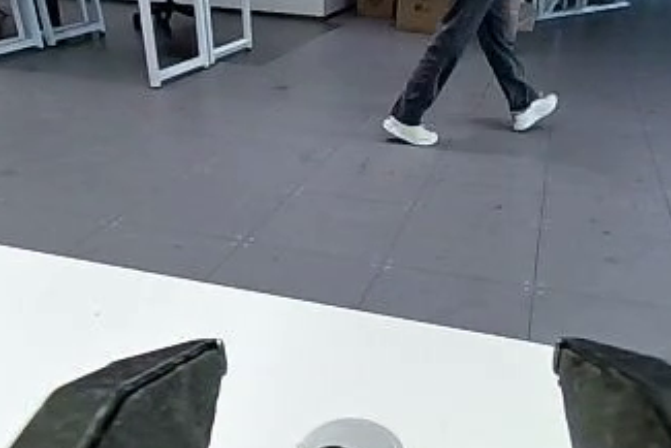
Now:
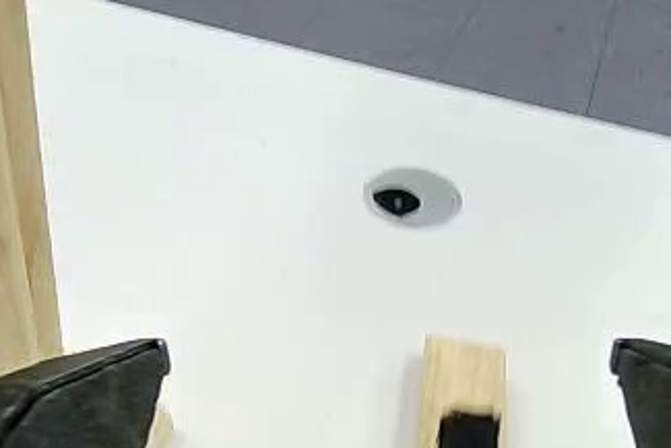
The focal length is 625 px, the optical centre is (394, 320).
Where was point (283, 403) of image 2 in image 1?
out of view
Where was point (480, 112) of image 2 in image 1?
[418, 353]
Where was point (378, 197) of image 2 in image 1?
out of view
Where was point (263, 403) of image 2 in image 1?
out of view
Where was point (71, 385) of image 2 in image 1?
on the gripper
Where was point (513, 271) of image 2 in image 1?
out of view
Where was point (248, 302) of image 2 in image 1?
out of view
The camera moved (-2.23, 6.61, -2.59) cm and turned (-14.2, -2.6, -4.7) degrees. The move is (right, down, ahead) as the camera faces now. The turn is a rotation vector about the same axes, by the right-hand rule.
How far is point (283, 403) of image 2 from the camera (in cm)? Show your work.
In image 1: out of view, so can't triangulate
Estimated depth ≈ 26.9 cm
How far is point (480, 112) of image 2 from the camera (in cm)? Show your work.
In image 1: (418, 353)
Lens distortion: small
Without the rotation = (418, 353) rotated by (14.2, 2.6, 4.7) degrees = (451, 200)
Disparity in y = 200 − 112 = 88 px
Pixels from centre = 200 − 320 = -120 px
Depth = (focal length × move down − pixels from centre × move ahead) ÷ disparity = (625 × 6.61 − (-120) × (-2.59)) ÷ 88 = (4131.25 − 310.8) ÷ 88 = 3820.45 ÷ 88 = 43.4 cm
